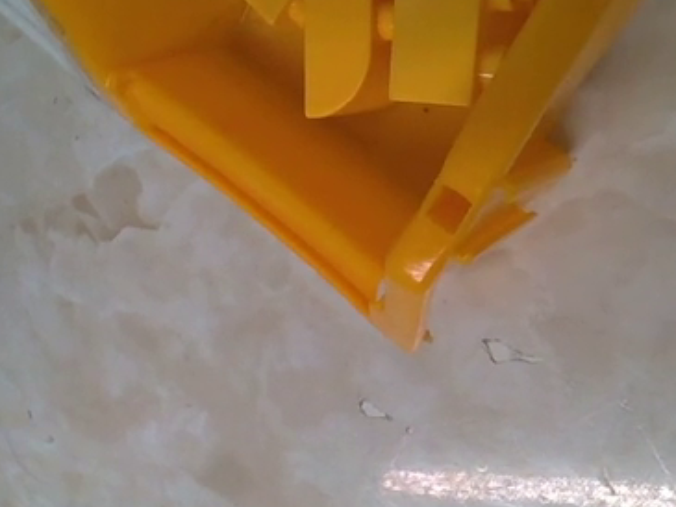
The camera depth at pixel (213, 304) is 269mm.
In terms of distance to the camera, between pixel (191, 395) and the orange container located at (263, 163) the larger belongs to pixel (191, 395).
The direct distance between pixel (176, 413) and the orange container located at (263, 163) works out to 138mm.
Pixel (376, 82) has a depth from the camera of 189mm.
The estimated depth of pixel (176, 413) from the camera is 291mm.
